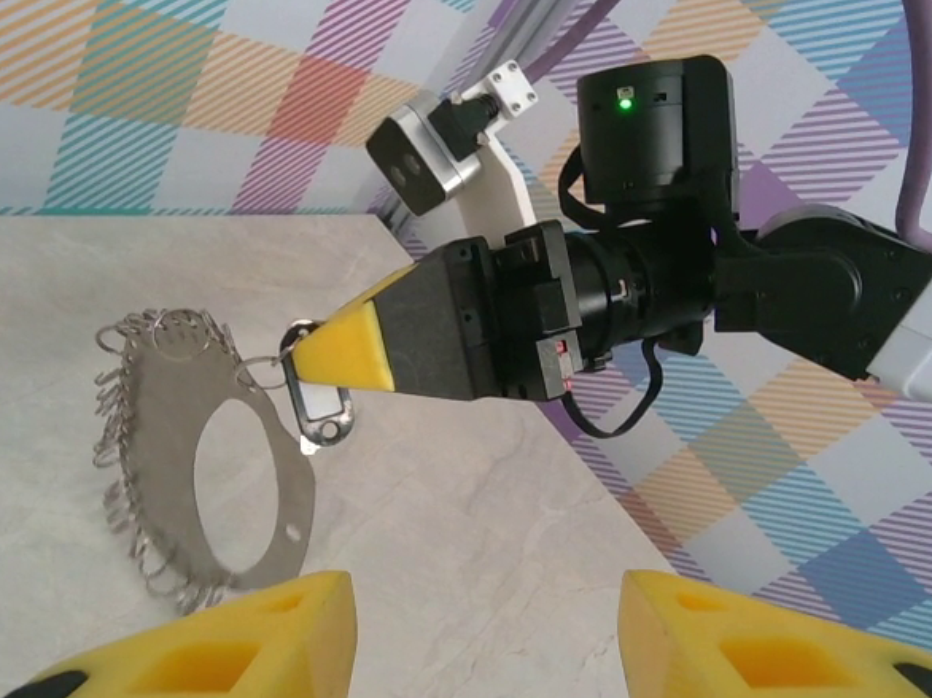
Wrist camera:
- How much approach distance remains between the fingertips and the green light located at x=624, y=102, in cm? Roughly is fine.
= 22
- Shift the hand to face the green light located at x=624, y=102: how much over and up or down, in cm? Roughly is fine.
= 6 to the right / 6 up
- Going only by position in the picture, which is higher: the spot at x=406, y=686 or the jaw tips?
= the jaw tips
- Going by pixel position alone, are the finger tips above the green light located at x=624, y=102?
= no
